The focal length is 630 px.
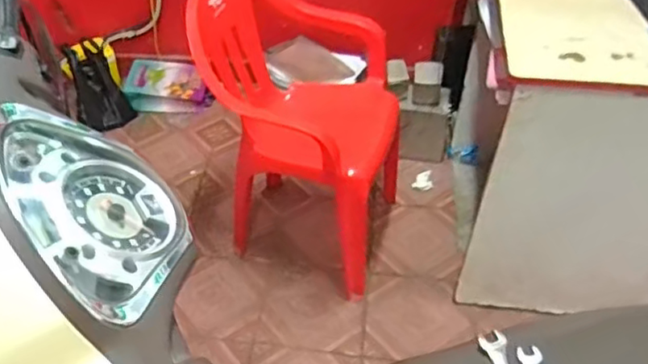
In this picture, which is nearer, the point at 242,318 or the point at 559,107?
the point at 559,107

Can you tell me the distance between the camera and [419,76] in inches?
86.06

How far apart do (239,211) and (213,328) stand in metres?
0.345

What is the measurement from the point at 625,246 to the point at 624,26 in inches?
20.63

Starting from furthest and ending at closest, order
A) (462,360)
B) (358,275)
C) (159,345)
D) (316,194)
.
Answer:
(316,194), (358,275), (462,360), (159,345)

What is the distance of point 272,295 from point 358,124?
550mm

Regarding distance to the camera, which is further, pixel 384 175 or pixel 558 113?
pixel 384 175

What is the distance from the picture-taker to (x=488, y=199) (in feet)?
5.265

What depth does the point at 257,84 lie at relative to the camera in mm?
1777

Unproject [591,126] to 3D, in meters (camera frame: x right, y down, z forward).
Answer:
(0.561, -0.112, 1.413)

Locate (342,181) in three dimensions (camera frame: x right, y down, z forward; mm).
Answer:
(41, 3, 1552)

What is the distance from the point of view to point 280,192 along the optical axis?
2.102 m

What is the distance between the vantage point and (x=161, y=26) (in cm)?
251.1

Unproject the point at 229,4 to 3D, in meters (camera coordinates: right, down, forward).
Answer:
(-0.247, -0.447, 1.635)

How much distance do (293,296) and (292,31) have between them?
1124mm

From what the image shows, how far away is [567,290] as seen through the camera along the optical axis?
1708 millimetres

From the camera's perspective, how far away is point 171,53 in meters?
2.557

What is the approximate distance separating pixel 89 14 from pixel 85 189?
225.2 centimetres

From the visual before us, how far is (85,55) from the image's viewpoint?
7.747ft

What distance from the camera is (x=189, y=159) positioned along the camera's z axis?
2288 millimetres

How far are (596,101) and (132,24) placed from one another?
1.822 meters

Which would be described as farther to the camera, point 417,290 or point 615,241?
point 417,290

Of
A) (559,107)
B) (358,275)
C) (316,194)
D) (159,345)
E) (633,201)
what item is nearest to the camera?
(159,345)
